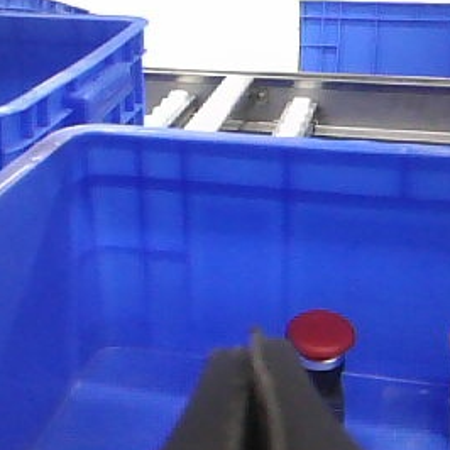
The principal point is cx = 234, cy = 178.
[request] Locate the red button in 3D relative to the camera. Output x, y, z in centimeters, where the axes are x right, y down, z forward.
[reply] (4.7, 8.5, 45.7)
